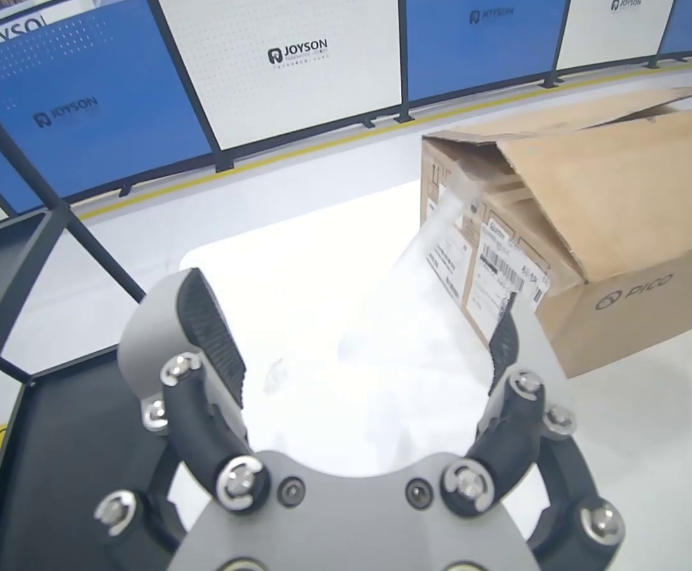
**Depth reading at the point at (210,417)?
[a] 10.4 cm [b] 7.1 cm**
b

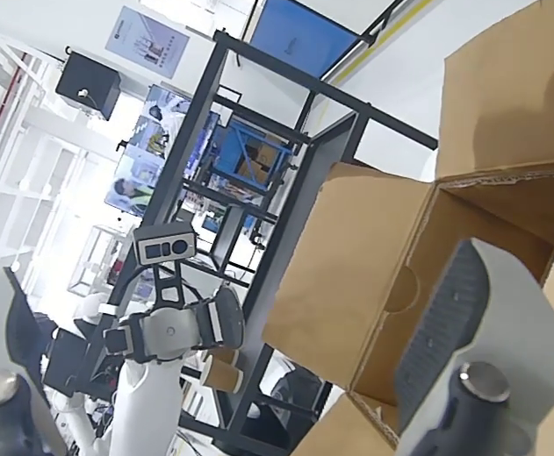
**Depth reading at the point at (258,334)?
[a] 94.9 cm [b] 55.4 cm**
a

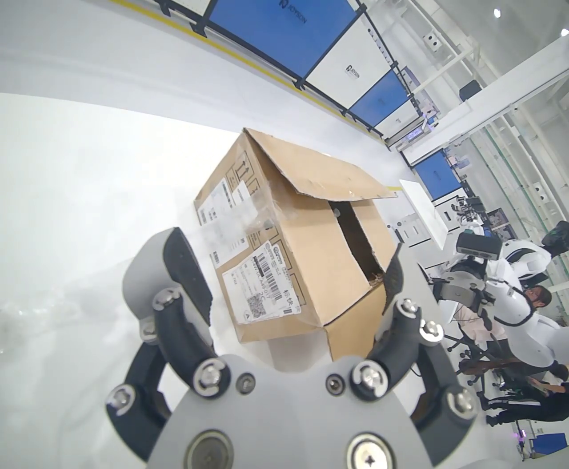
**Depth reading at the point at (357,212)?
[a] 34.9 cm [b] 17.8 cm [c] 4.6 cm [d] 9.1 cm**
a

